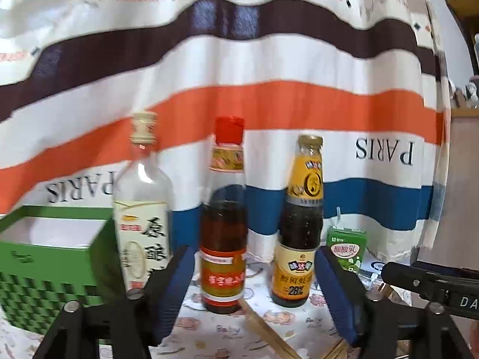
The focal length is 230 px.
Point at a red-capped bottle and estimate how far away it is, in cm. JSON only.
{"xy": [225, 215], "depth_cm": 26.5}
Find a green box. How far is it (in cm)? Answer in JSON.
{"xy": [346, 243], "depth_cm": 33.0}
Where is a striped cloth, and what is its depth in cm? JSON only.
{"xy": [292, 35], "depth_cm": 24.7}
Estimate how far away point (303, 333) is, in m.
0.301
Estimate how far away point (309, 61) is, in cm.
26.5
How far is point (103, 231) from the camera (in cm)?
21.0
